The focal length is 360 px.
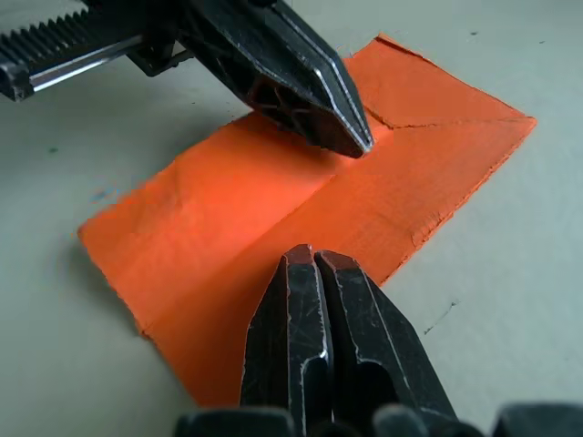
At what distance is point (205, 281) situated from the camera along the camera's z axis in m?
0.11

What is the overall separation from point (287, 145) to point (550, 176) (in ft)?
0.30

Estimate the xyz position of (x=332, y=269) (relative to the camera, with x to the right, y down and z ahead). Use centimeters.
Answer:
(0.9, 1.3, 8.4)

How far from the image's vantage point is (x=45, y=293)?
0.11 m

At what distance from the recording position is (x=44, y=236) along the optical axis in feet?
0.38

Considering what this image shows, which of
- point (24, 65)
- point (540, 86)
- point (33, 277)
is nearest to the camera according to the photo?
point (24, 65)

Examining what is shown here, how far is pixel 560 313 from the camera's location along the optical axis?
0.10 m

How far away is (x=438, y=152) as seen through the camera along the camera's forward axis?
0.13m

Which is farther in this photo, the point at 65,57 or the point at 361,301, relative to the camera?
the point at 65,57

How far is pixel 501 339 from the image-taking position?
0.10m

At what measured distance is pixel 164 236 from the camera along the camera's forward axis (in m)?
0.11

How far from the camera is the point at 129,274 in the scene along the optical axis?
10.3 cm

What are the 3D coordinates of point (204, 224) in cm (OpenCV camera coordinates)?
(-2.8, 0.3, 11.3)

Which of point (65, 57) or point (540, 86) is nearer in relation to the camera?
point (65, 57)

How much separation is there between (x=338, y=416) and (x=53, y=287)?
0.09 m

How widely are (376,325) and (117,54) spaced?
102 mm

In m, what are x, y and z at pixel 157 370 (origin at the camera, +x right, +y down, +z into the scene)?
(-0.036, 0.041, 0.094)

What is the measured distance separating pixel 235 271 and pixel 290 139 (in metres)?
0.05

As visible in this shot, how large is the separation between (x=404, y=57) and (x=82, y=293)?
0.507ft

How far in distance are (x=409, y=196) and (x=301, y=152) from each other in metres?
0.04

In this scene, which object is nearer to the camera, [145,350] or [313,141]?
[145,350]

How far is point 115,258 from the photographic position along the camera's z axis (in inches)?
4.10

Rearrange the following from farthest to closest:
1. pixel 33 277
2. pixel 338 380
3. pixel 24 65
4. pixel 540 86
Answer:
pixel 540 86 → pixel 33 277 → pixel 24 65 → pixel 338 380
